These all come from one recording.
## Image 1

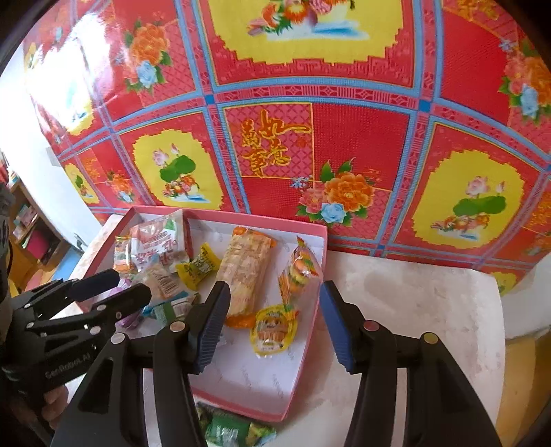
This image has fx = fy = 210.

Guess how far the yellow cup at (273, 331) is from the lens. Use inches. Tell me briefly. Looks like 5.8 inches.
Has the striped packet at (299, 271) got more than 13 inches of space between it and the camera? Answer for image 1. No.
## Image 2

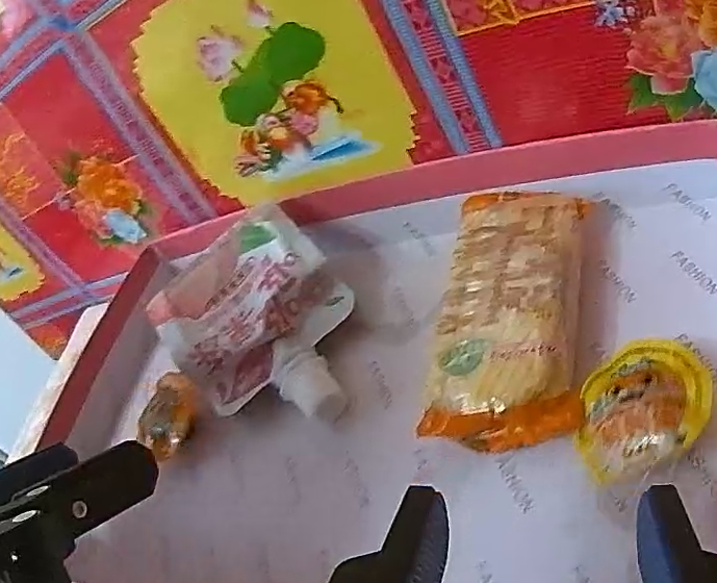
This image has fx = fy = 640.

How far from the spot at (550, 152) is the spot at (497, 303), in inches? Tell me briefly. It's about 2.6 inches.
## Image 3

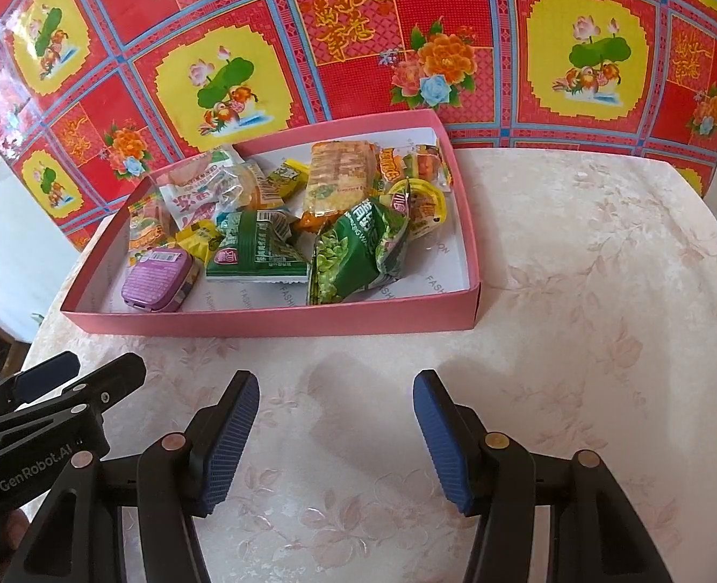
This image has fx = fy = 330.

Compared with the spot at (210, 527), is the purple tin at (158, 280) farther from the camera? Yes.
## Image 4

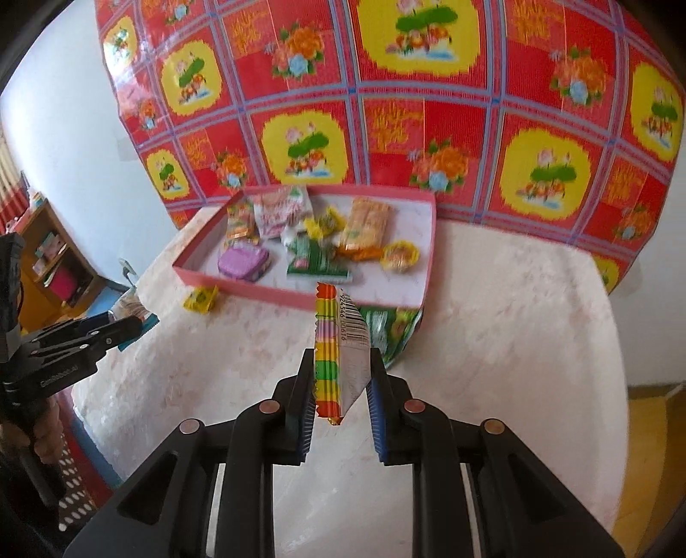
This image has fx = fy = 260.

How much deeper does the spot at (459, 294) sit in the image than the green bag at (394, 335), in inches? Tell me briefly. 2.0 inches behind.
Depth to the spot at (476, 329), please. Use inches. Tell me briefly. It's 7.9 inches away.
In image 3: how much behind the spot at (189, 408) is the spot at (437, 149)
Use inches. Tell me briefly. 1.9 inches.
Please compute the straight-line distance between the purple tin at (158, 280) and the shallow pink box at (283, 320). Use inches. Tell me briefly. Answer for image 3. My estimate is 4.1 inches.
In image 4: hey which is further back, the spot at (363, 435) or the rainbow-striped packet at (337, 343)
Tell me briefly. the spot at (363, 435)
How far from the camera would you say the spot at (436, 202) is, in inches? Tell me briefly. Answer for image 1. Approximately 5.3 inches.
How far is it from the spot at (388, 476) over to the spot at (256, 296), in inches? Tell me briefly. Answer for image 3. I'd say 4.6 inches.
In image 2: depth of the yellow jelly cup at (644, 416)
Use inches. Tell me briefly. Maybe 5.4 inches.
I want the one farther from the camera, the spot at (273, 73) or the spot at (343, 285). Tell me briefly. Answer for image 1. Farther: the spot at (343, 285)
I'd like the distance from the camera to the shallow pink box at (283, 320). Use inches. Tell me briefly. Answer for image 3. Depth: 5.6 inches.
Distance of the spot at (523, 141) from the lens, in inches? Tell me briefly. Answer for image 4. Estimated at 7.5 inches.
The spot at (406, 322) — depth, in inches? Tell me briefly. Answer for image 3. Somewhere near 5.5 inches.
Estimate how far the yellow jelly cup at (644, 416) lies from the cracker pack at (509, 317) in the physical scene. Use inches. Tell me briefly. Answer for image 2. Roughly 2.0 inches in a straight line.
